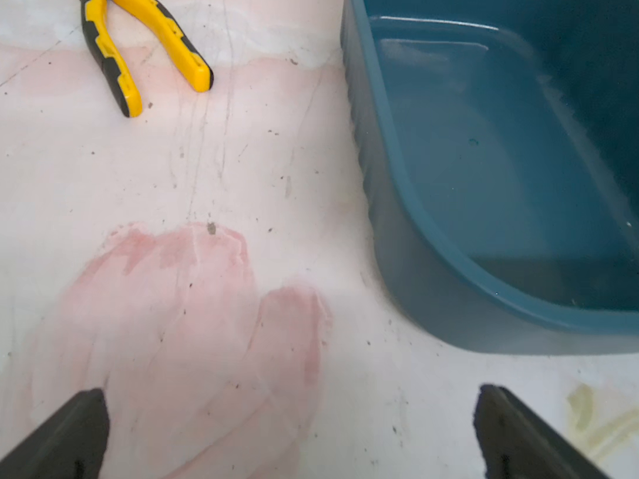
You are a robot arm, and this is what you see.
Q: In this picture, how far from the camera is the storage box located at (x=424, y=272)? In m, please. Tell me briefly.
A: It's roughly 0.132 m from the lens.
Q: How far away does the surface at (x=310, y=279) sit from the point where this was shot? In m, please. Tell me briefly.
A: It's about 0.174 m away.
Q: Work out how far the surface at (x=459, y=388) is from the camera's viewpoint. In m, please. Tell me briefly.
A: 0.163 m.
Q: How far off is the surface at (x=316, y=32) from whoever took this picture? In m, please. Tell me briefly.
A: 0.262 m from the camera.
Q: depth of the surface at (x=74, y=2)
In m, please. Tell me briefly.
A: Somewhere near 0.241 m.
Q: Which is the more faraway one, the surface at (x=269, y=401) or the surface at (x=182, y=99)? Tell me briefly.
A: The surface at (x=182, y=99) is the more distant one.
